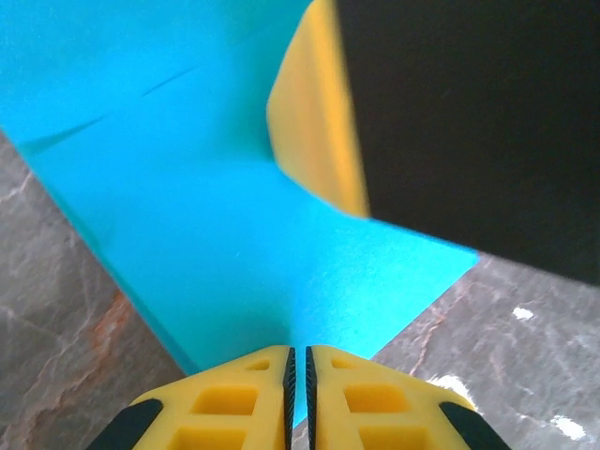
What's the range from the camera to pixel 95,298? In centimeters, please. 8 cm
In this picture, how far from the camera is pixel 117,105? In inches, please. 3 in
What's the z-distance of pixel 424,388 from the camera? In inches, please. 3 in
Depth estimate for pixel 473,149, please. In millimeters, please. 47 mm
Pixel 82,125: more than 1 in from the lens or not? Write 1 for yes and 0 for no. 1
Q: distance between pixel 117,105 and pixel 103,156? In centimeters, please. 1 cm
